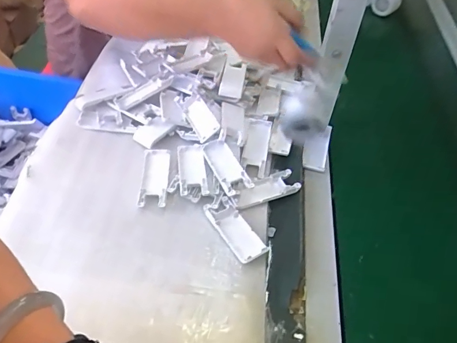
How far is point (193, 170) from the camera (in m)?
0.587
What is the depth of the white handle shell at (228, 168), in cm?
59.7
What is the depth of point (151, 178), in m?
0.588
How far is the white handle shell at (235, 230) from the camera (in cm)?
54.0
